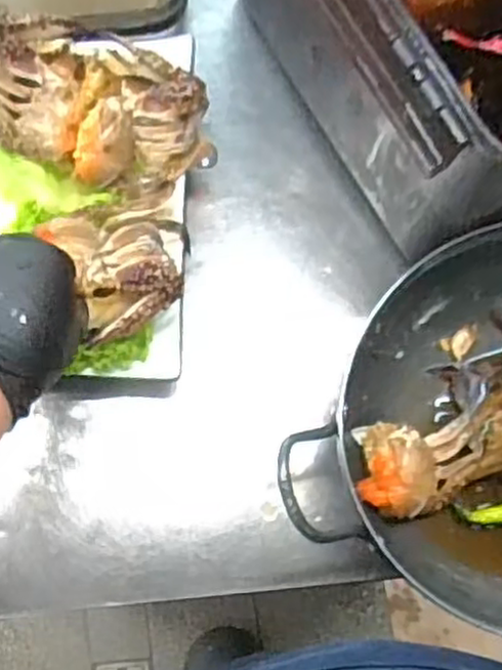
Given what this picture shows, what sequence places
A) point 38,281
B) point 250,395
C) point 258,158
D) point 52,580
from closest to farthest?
1. point 38,281
2. point 52,580
3. point 250,395
4. point 258,158

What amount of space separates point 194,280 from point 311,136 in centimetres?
13.7

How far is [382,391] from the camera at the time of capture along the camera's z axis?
512mm

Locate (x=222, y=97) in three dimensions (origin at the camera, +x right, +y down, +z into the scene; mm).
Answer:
(-27, -171, 598)

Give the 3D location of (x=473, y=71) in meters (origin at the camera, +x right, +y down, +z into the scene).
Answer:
(0.133, -0.156, 0.532)

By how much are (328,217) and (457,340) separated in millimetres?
131

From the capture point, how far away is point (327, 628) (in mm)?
1167

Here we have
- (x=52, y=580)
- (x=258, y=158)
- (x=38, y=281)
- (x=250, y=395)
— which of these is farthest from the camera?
(x=258, y=158)

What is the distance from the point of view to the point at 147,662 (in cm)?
112.5

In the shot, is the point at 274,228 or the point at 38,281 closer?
the point at 38,281

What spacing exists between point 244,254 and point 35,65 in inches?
7.58

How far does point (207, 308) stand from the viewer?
0.540 meters

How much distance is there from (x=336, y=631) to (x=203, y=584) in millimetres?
787

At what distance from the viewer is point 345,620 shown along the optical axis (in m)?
1.172

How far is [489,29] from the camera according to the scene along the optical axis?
0.539 m

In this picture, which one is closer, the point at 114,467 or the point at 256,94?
the point at 114,467

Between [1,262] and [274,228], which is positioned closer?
[1,262]

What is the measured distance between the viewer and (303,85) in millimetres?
579

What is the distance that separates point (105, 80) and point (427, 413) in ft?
1.070

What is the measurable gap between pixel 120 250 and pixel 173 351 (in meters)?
0.077

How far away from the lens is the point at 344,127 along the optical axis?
55.5 centimetres

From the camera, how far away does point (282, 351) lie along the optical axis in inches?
20.71

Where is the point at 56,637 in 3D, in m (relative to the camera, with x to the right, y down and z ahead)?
(-0.330, 0.519, 1.129)
